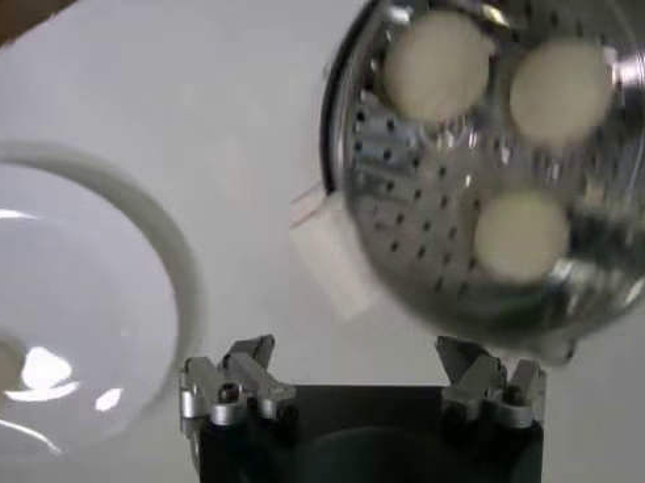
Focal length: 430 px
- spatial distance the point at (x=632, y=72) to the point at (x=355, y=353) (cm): 40.5
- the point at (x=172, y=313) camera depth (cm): 46.7
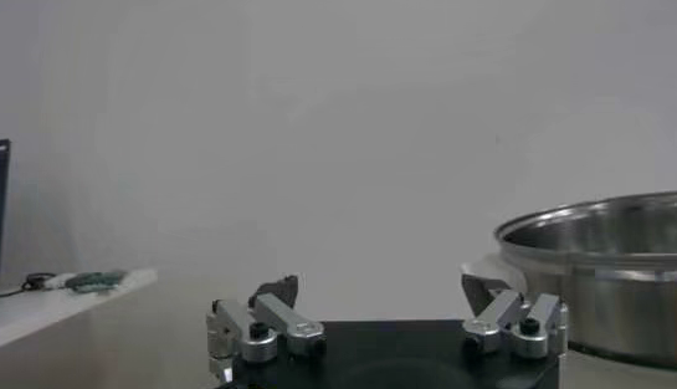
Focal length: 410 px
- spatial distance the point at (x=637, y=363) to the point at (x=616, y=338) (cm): 1.8
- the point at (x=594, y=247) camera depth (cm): 47.4
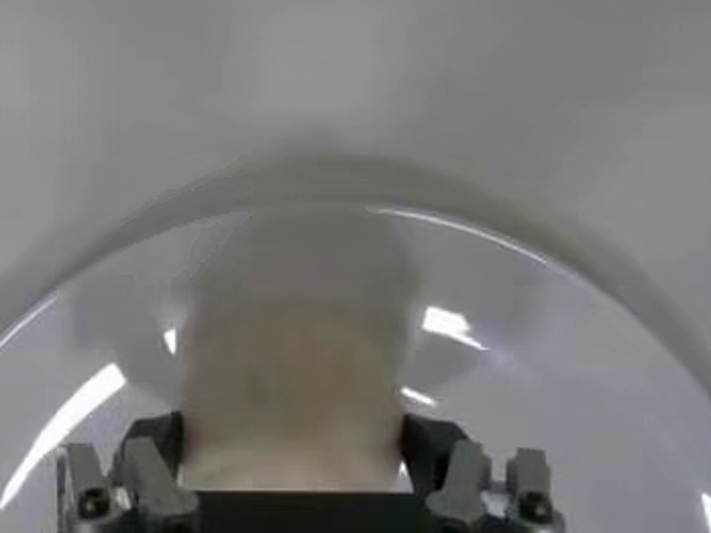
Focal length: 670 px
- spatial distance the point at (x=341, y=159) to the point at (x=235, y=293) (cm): 6.8
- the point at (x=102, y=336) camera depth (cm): 22.0
